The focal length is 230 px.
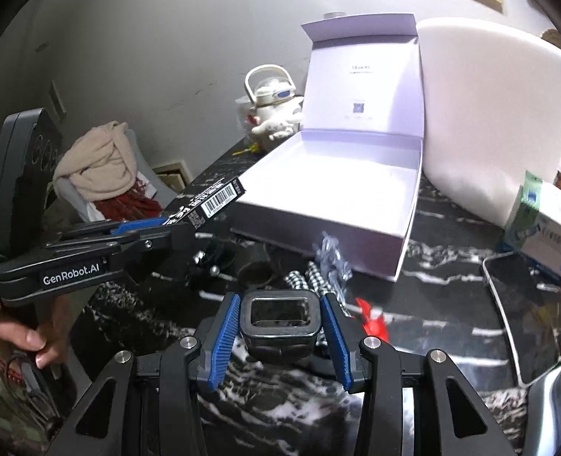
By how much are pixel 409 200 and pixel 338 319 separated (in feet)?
0.805

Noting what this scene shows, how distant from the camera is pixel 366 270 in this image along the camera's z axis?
0.695 ft

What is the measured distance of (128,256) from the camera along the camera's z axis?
0.346ft

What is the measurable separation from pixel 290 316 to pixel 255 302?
0.019m

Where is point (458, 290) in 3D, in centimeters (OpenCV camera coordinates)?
(17.1, 5.8, 16.6)

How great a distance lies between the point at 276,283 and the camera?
0.760ft

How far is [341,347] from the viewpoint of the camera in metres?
0.073

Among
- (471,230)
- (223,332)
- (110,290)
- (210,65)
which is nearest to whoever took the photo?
(223,332)

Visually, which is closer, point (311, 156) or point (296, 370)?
point (296, 370)

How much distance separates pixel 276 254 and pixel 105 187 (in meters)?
0.855

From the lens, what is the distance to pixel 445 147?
241 millimetres

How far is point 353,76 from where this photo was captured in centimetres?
33.0

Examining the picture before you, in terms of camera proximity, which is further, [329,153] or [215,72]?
[215,72]

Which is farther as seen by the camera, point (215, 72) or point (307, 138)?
point (215, 72)

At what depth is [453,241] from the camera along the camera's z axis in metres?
0.207

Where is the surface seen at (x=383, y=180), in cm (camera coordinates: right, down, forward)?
(15.4, -7.3, 31.7)

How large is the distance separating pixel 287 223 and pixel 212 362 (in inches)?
7.05

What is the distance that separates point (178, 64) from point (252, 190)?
2.369 ft

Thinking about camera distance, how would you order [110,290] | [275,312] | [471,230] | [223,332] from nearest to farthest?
[223,332] → [275,312] → [471,230] → [110,290]

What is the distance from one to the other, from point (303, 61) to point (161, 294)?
643mm

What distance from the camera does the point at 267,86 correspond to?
37.5 centimetres

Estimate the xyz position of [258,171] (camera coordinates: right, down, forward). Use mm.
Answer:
(-32, -83, 333)

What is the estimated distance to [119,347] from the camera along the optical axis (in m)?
0.203
